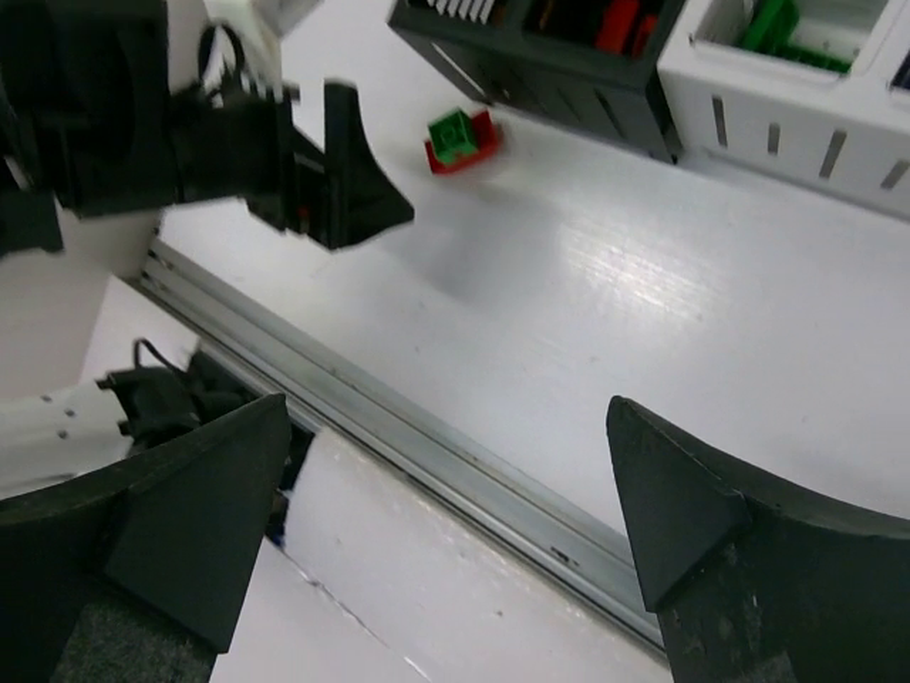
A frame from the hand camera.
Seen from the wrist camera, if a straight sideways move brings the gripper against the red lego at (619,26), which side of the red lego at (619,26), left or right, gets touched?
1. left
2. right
1
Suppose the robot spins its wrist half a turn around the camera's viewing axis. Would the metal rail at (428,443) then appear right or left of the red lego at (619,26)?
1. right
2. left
1
